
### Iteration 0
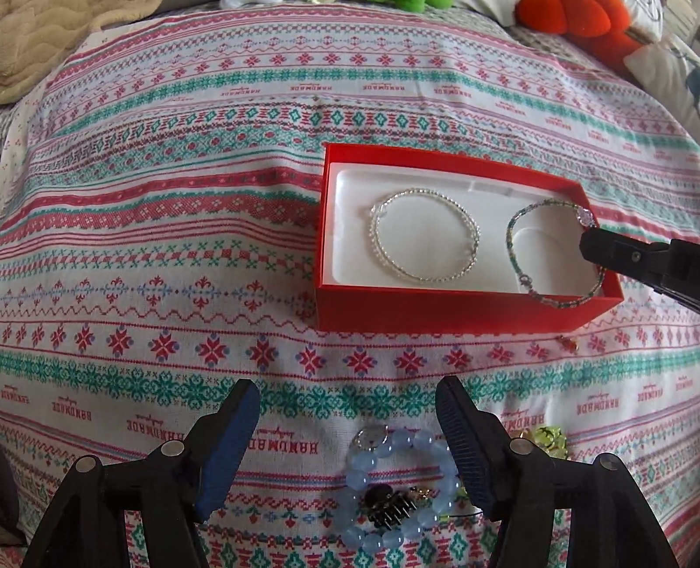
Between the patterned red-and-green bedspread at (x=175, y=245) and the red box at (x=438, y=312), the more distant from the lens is the patterned red-and-green bedspread.
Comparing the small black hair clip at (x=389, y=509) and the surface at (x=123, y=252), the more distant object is the surface at (x=123, y=252).
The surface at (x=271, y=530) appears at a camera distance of 13 cm.

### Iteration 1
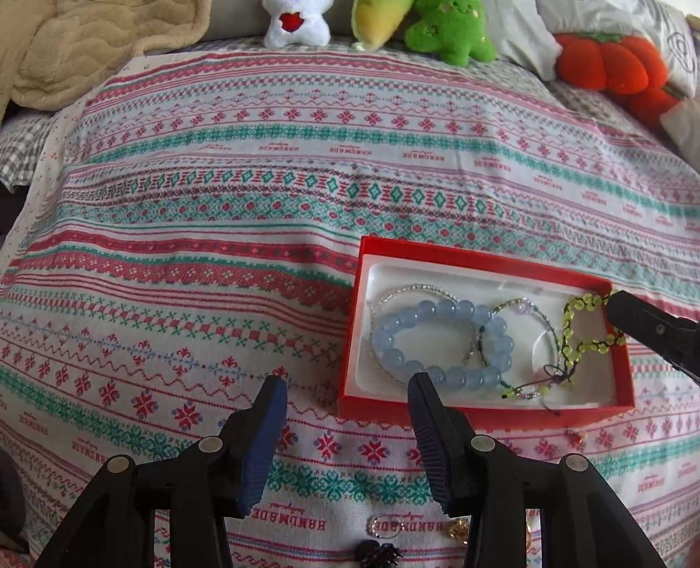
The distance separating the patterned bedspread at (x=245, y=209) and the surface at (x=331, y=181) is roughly 7 cm.
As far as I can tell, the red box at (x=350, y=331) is 15 cm from the camera.
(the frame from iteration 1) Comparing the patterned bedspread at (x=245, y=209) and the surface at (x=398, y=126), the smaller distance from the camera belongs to the patterned bedspread at (x=245, y=209).
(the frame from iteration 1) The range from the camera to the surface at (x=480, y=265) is 19 cm.

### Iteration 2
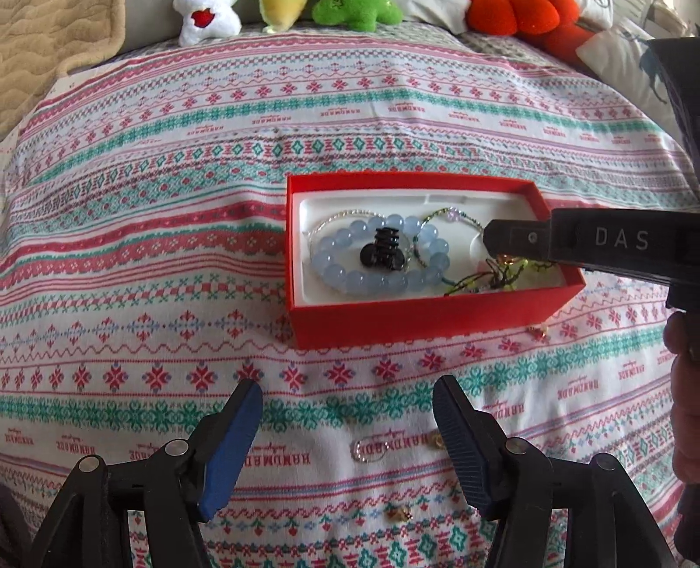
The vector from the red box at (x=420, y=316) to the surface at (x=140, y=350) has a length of 17 cm.
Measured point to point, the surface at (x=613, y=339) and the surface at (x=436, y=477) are 19 cm apart.
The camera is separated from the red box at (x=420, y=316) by 17 cm.
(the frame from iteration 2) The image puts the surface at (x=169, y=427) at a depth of 15 cm.
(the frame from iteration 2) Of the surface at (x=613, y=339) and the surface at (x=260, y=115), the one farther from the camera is the surface at (x=260, y=115).
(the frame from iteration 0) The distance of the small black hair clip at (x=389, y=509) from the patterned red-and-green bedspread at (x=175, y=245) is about 20 cm.
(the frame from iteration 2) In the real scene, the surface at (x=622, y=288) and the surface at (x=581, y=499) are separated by 27 cm, point to point.
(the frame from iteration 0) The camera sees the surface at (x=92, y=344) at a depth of 15 cm.
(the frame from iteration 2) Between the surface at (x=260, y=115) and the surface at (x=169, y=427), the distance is 31 cm.
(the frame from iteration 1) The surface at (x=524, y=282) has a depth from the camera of 19 cm.
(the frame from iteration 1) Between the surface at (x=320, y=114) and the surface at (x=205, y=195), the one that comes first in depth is the surface at (x=205, y=195).
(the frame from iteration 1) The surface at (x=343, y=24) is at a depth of 42 cm.
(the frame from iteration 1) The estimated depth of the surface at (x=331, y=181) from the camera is 26 cm.
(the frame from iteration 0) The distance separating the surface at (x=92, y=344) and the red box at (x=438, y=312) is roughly 20 cm.
